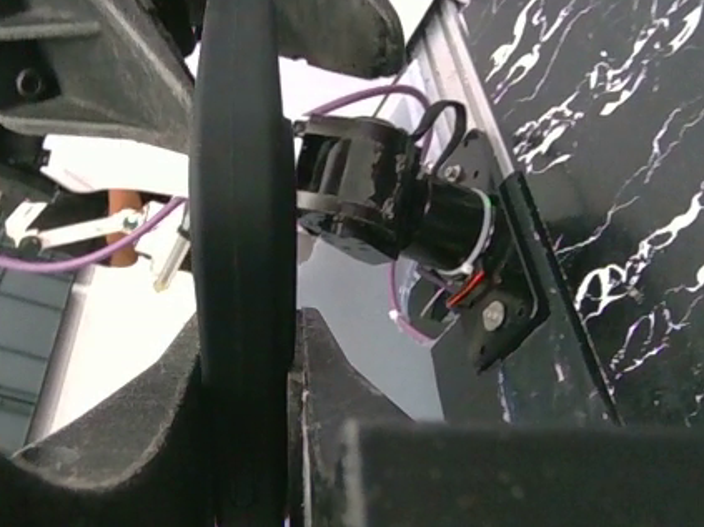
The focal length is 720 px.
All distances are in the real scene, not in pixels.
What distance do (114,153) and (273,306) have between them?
1.414ft

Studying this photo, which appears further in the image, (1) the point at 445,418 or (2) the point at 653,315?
(1) the point at 445,418

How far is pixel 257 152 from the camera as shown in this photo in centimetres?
8.6

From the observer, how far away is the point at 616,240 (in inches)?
15.96

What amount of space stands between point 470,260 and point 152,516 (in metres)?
0.449

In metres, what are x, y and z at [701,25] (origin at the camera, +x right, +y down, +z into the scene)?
(0.187, -0.128, 0.396)

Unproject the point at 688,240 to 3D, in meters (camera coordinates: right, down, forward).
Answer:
(0.162, -0.012, 0.362)

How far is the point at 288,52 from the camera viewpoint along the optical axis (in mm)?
176

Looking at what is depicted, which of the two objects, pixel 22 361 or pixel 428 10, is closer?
pixel 428 10

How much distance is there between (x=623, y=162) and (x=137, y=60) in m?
0.349

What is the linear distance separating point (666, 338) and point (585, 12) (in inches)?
9.84

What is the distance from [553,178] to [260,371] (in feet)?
1.336

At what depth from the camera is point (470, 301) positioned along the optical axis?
50.8cm

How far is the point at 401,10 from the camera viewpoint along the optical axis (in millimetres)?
736

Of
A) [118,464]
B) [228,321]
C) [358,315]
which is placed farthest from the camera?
[358,315]

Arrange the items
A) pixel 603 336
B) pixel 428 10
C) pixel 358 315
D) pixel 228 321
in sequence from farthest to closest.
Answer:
pixel 428 10 > pixel 358 315 > pixel 603 336 > pixel 228 321

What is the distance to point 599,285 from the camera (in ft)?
1.337

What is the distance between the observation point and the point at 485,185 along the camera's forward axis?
1.769 feet

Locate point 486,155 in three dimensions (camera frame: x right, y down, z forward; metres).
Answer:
(0.101, -0.082, 0.553)

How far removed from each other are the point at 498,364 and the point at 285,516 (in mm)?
367

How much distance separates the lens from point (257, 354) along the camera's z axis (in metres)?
0.097

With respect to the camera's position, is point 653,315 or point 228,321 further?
point 653,315

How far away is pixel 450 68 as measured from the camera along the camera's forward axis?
26.42 inches
